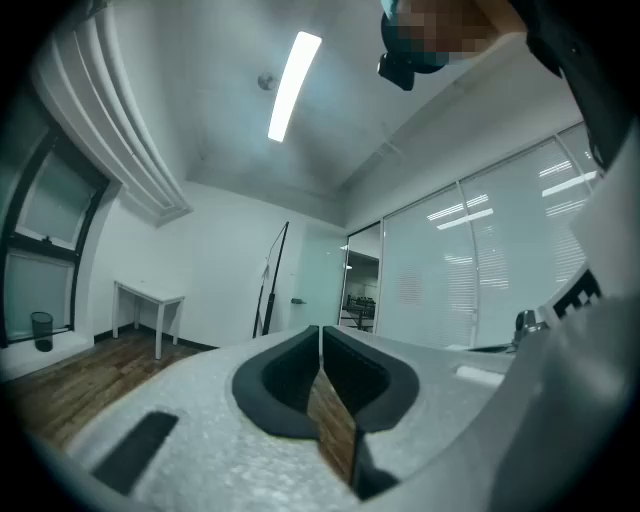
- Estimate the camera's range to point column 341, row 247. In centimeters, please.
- Roughly 285.6cm.
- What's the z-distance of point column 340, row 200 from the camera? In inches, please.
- Its depth is about 127.1in.
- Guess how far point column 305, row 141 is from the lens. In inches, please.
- It's 87.2in away.
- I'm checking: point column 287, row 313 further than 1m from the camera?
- Yes.
